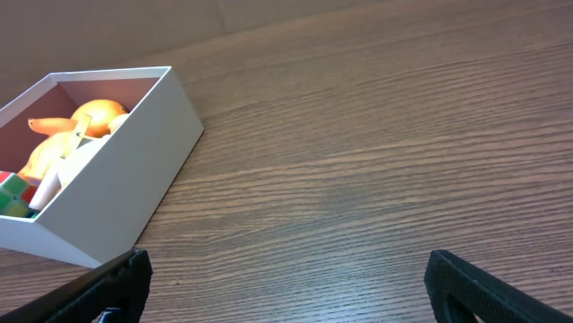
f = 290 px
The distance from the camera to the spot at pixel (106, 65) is 59.6 centimetres.
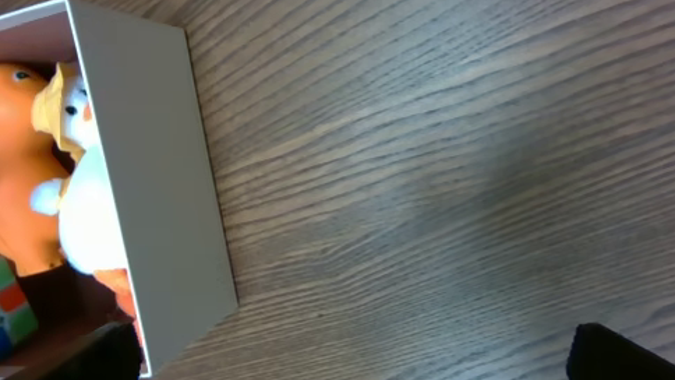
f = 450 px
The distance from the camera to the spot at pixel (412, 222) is 27.3 centimetres.
